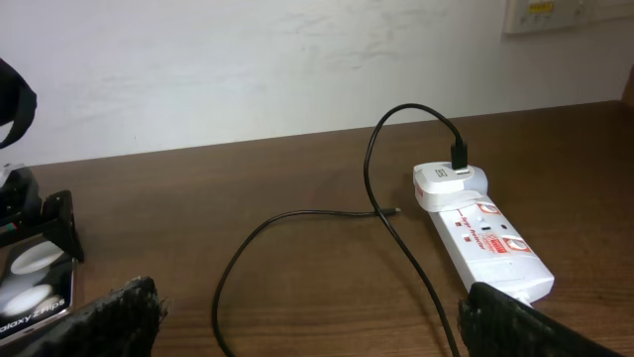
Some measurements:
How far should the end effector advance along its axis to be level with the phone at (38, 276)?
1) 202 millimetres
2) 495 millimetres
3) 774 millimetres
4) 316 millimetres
1
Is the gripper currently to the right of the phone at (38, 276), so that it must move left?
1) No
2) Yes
2
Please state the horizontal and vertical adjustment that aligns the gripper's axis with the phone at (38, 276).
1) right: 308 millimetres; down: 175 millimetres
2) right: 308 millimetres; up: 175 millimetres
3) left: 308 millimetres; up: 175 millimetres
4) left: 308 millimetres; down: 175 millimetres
4
